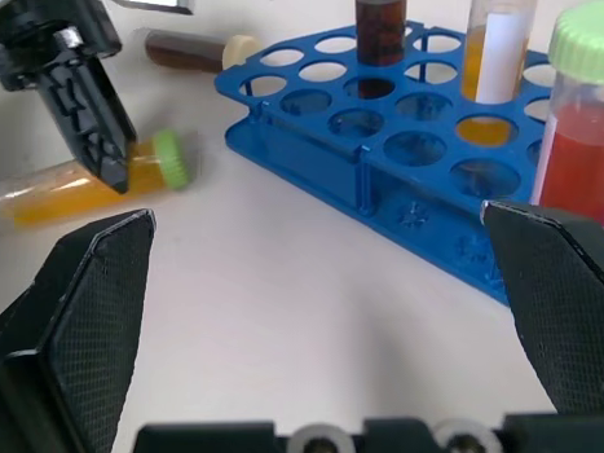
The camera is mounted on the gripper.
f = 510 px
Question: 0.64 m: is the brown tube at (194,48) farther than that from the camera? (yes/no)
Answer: no

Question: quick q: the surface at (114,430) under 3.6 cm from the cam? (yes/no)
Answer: no

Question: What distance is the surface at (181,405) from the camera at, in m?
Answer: 0.20

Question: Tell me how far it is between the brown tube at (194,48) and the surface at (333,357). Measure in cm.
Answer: 29

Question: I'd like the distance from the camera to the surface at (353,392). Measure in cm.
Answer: 20

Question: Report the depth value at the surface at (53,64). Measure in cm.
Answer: 25

